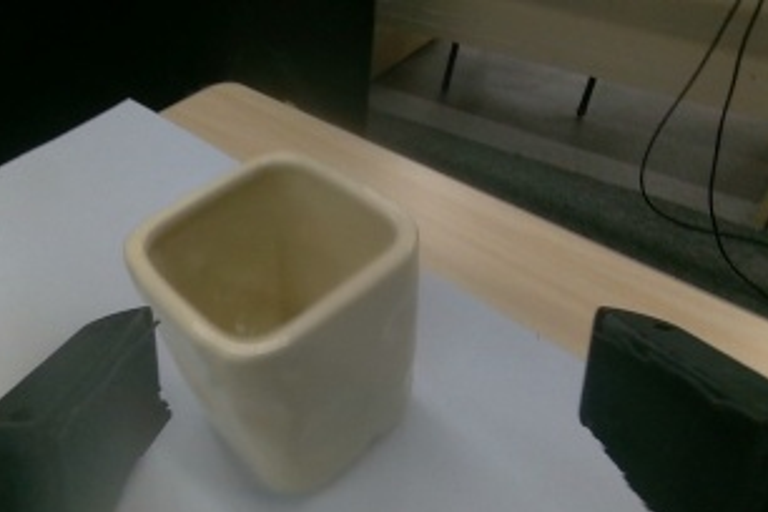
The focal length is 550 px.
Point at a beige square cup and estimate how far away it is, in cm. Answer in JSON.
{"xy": [272, 264], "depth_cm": 24.2}
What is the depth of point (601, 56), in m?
1.174
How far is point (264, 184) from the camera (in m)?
0.214
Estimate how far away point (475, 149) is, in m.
1.442
